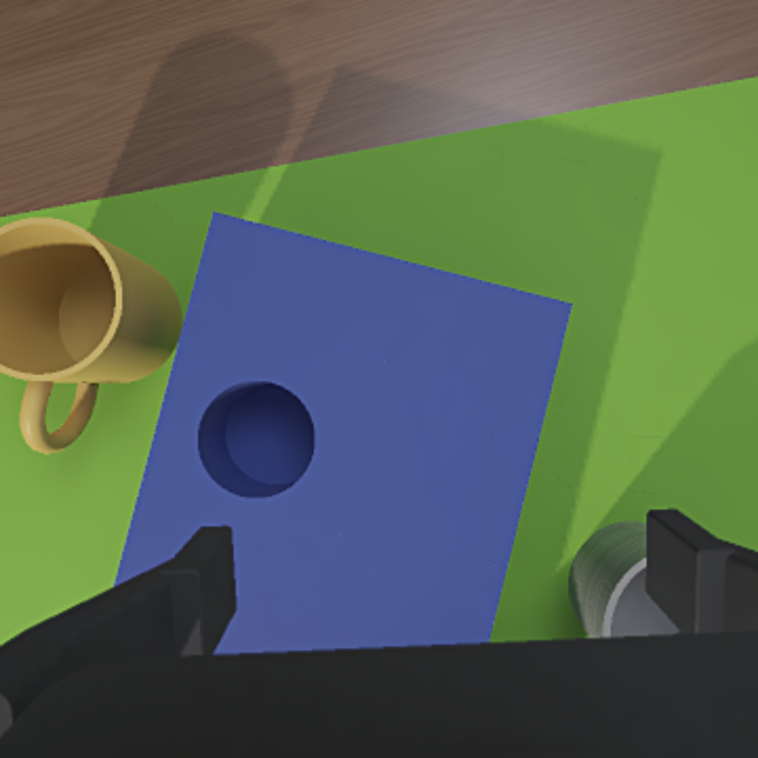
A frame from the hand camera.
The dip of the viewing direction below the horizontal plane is 87°.
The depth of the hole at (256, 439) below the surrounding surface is 4.6 cm.
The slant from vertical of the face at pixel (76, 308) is 90°.
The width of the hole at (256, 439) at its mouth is 5.4 cm.
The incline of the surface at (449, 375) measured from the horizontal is 0°.
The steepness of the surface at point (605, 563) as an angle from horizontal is 87°.
